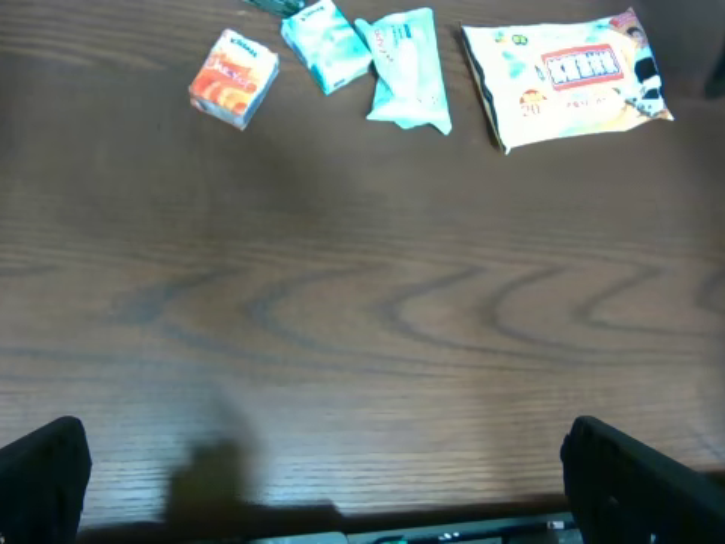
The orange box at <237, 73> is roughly 5.6 cm across.
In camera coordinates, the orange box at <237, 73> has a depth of 41.6 cm.
